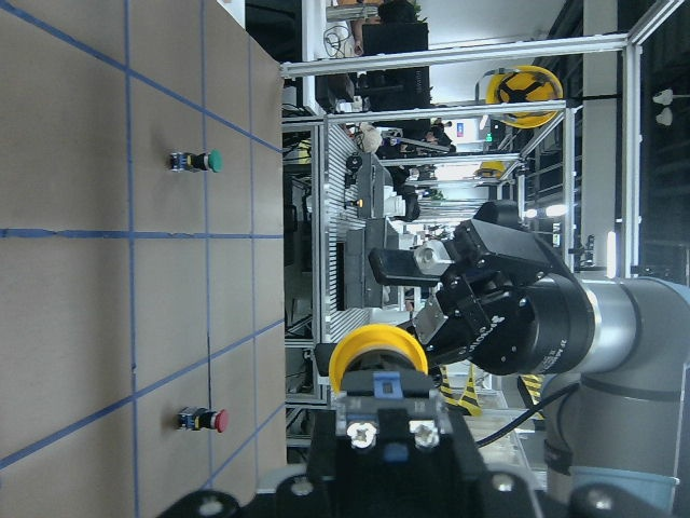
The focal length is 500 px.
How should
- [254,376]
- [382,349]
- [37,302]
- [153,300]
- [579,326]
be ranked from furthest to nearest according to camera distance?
[254,376] > [153,300] > [37,302] > [579,326] > [382,349]

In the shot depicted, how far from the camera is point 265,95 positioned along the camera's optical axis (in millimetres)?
1255

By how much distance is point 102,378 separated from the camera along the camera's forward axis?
2.143ft

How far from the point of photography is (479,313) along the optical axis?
0.303 metres

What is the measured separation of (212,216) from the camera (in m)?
0.969

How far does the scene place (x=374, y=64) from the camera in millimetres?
1331

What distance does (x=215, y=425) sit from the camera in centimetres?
85.4

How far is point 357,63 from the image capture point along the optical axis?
133.9 centimetres

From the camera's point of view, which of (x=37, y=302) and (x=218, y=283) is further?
(x=218, y=283)

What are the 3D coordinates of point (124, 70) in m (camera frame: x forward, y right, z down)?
(0.710, -0.324, -0.265)

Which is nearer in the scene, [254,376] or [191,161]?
[191,161]

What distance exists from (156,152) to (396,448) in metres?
0.765

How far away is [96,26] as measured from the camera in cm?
65.5

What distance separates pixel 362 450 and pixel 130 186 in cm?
69.5

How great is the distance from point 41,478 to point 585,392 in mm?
566

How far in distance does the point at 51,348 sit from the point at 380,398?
1.800ft

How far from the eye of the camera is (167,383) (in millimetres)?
804

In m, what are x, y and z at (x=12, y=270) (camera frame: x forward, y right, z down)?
(0.519, -0.353, 0.012)

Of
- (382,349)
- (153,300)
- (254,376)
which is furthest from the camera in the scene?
(254,376)

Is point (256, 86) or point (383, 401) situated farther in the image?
point (256, 86)

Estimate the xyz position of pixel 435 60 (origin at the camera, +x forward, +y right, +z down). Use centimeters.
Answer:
(130.4, 21.0, -51.1)

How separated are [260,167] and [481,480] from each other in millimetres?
1162

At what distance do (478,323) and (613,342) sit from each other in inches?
4.88
